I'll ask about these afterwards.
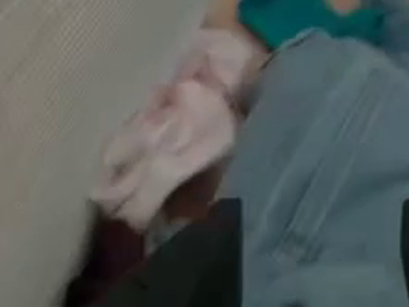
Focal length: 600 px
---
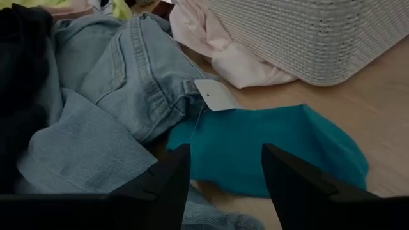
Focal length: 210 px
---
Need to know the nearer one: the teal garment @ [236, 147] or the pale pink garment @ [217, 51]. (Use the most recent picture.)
The teal garment

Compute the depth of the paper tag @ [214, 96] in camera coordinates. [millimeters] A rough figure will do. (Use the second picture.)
183 mm

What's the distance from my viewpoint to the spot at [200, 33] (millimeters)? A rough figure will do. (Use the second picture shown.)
257 mm

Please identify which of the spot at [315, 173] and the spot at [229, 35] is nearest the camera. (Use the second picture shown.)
The spot at [315, 173]

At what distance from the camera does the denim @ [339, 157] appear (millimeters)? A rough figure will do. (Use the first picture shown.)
300 mm

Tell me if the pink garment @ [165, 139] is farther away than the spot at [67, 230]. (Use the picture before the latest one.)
Yes

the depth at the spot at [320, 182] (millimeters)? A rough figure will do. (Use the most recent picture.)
64 mm

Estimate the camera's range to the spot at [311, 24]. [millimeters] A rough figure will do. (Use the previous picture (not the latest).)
467 mm

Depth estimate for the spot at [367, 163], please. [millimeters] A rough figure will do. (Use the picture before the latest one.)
303 mm

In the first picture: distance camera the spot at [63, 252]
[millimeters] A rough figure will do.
272 mm

